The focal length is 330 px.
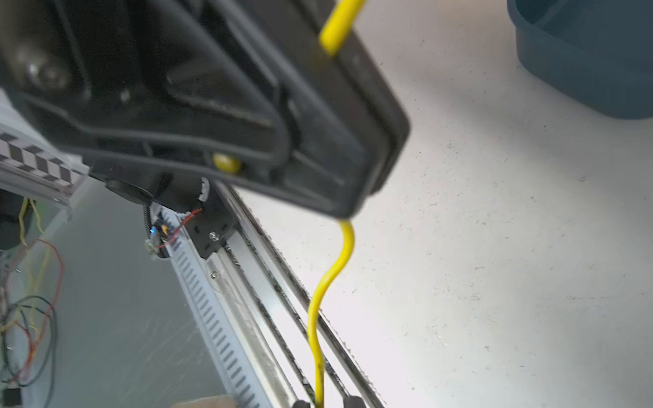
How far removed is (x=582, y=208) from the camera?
0.932 ft

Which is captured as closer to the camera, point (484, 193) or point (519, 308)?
point (519, 308)

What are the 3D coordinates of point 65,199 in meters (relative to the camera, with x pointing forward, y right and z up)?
(0.671, -0.560, 0.006)

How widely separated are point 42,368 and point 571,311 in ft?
2.609

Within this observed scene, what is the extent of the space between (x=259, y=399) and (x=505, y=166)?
0.334 metres

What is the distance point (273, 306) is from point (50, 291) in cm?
56.7

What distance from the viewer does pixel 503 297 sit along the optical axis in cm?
28.2

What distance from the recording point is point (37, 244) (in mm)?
714

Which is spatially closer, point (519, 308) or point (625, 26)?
point (519, 308)

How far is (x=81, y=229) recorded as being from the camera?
652 mm

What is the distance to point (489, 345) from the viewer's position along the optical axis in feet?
0.890

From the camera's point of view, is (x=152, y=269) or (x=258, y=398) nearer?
(x=258, y=398)

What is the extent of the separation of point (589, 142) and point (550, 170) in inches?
1.45

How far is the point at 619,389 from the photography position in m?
0.225

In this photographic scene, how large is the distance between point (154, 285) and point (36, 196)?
39.3 centimetres

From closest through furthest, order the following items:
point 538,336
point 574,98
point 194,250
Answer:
point 538,336, point 574,98, point 194,250

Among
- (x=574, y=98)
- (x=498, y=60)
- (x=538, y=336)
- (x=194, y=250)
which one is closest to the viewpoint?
(x=538, y=336)

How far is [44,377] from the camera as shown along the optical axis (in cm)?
53.4

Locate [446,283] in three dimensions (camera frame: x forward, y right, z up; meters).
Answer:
(0.307, 0.113, -0.072)

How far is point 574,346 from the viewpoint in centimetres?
24.7

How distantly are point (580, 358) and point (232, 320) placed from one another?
1.093ft

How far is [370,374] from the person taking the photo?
0.301 m

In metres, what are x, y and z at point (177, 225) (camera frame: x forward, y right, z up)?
(0.461, -0.216, -0.032)
